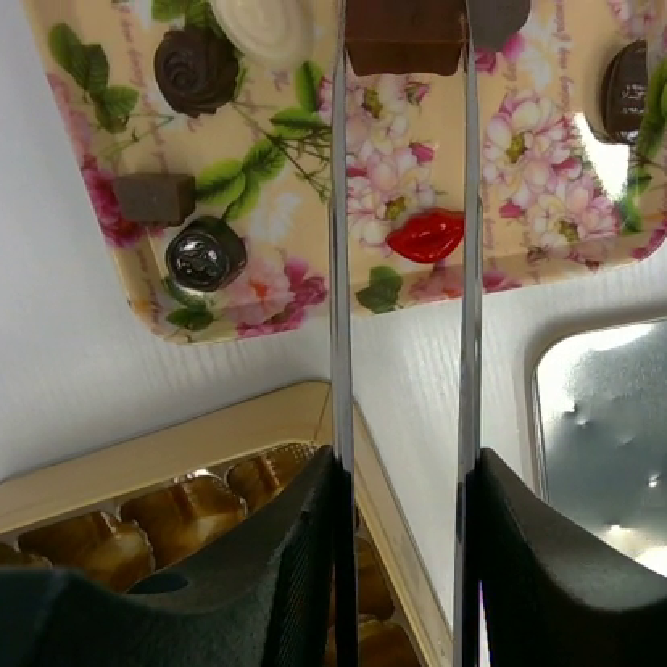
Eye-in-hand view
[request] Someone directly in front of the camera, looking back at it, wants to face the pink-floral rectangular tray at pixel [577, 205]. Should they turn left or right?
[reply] left
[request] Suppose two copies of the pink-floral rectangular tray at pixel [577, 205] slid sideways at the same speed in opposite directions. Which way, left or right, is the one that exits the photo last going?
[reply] left
